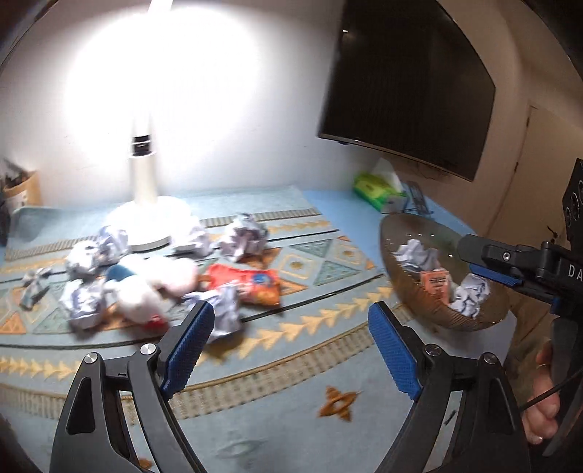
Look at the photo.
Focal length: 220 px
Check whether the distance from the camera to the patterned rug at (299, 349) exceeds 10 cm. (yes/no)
Yes
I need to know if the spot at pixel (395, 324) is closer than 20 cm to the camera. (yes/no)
Yes
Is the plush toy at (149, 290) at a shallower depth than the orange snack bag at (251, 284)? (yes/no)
Yes
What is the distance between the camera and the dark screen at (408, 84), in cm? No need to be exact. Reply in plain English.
Estimated at 36 cm.
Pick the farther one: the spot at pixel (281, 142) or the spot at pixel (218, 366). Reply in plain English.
I'd go with the spot at pixel (281, 142).
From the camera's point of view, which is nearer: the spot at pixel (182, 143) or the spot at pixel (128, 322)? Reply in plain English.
The spot at pixel (128, 322) is in front.
